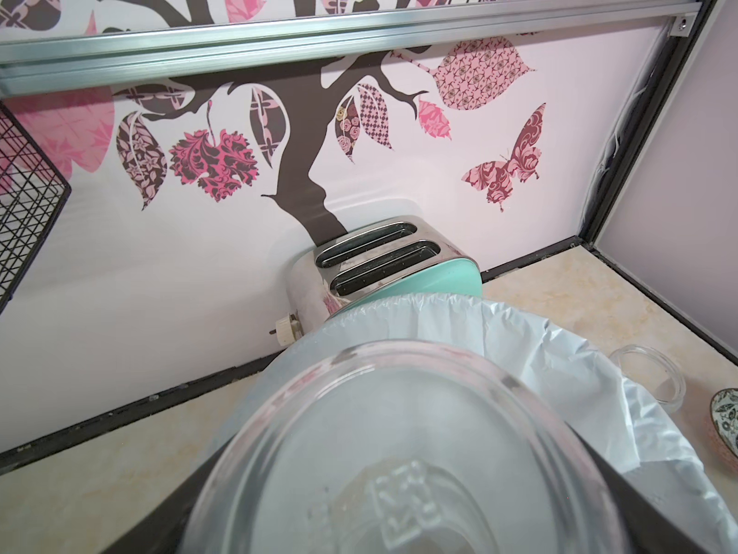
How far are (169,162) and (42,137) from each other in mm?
91

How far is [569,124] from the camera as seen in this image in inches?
20.81

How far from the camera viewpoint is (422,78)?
0.392m

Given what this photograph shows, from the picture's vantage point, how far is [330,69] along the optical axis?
350 millimetres

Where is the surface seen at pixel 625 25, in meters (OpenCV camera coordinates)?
(0.406, -0.373, 0.434)

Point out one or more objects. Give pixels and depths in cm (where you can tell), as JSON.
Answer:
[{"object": "mint toaster", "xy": [384, 268], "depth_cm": 39.5}, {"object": "clear glass jar", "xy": [398, 432]}]

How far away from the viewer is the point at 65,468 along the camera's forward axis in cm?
44.6

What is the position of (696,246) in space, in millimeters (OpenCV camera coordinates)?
(630, -55, 528)

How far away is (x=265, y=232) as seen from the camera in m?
0.443

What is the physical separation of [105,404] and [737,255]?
41.54 inches

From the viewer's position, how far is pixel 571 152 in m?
0.574

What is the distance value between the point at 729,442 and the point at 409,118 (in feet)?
1.912

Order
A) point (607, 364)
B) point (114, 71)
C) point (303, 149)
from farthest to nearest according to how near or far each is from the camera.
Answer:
point (303, 149), point (114, 71), point (607, 364)

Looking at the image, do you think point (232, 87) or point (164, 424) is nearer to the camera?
point (232, 87)

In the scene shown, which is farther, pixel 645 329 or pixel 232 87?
pixel 645 329

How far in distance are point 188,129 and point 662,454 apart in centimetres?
45.8

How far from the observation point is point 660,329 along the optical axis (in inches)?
19.44

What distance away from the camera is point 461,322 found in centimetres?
23.5
